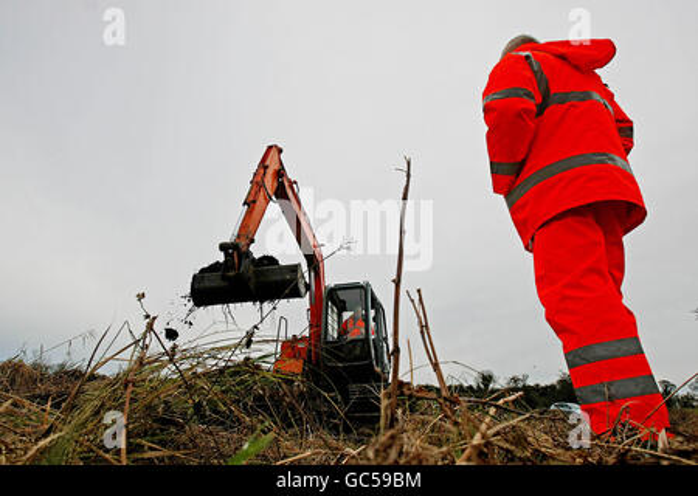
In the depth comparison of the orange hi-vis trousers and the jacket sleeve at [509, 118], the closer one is the orange hi-vis trousers.
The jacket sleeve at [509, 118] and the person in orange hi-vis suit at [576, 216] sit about 0.48 m from each other.
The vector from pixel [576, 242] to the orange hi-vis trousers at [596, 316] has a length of 0.29 m.
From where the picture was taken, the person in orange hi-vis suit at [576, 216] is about 1.85 m away.
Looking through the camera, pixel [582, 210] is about 1.86 m away.
